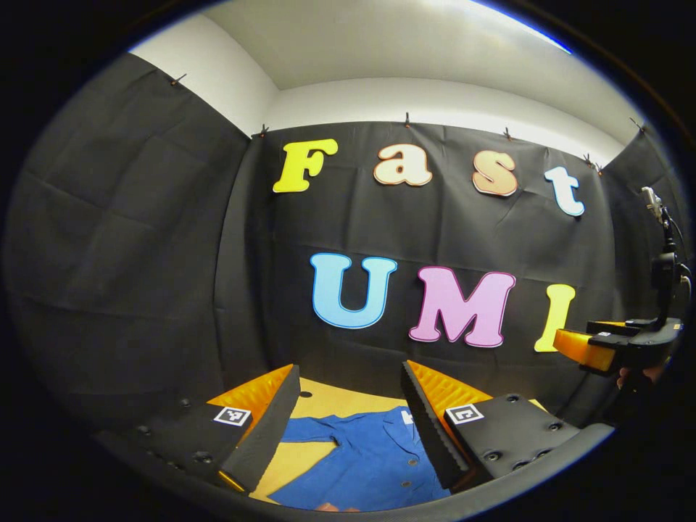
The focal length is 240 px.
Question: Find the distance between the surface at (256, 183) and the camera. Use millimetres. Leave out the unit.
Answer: 1041

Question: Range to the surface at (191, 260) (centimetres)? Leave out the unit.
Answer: 80.6

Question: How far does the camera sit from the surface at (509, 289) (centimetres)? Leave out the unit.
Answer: 67.9

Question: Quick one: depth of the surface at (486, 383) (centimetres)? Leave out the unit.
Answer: 66.5

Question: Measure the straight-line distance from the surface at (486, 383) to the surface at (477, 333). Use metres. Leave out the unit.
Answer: 0.259

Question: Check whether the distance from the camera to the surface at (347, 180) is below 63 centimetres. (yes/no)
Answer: No.

